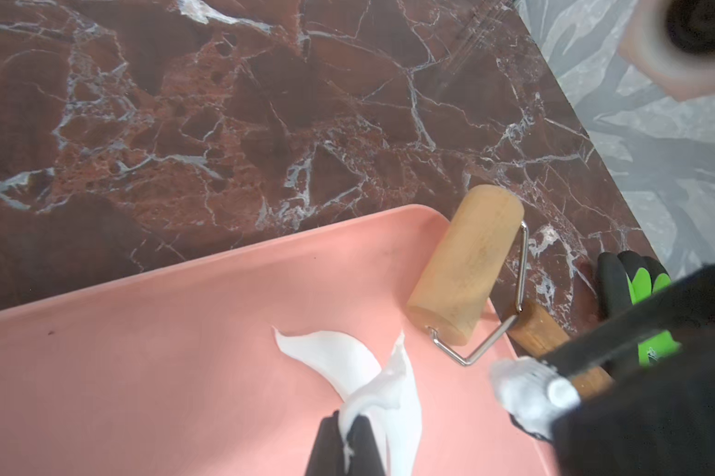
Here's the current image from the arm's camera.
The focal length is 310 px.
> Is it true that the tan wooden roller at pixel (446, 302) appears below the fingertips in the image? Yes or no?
No.
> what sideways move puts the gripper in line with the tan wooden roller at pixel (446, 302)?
Around 6 centimeters to the right.
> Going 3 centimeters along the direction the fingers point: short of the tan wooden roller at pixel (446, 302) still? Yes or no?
yes
